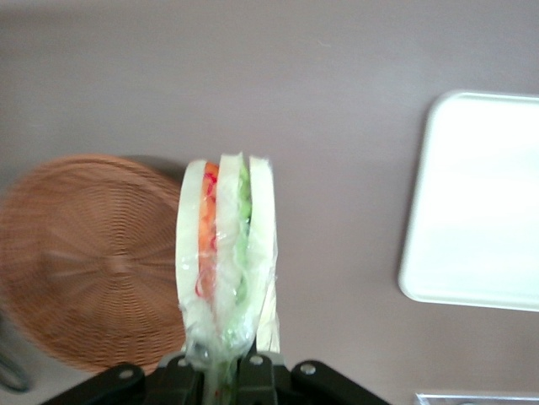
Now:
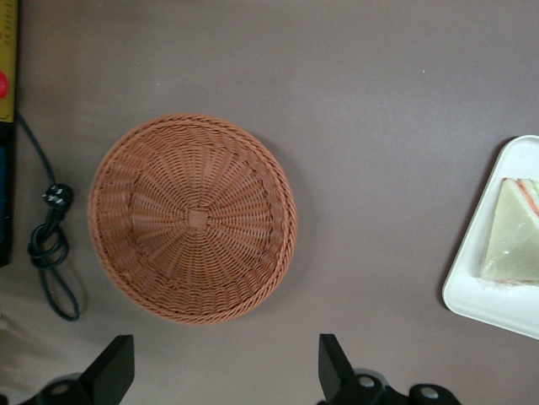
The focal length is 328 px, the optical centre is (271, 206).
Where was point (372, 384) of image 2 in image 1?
on the gripper
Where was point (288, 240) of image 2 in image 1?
hidden
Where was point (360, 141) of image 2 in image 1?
[272, 141]
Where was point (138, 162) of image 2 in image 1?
[36, 218]
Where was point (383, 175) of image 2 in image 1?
[306, 173]
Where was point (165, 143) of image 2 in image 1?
[59, 191]
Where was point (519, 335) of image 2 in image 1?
[486, 307]
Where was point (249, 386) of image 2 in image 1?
out of view
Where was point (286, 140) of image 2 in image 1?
[192, 157]
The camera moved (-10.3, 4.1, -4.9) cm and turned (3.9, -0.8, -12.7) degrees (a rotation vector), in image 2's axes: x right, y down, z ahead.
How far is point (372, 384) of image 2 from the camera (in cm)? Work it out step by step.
Same point in image 1: it moves with the camera, so can't triangulate
Depth ≈ 10.1 cm
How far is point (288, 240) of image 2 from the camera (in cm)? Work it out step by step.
Same point in image 1: hidden, so can't triangulate
Depth ≈ 43.6 cm
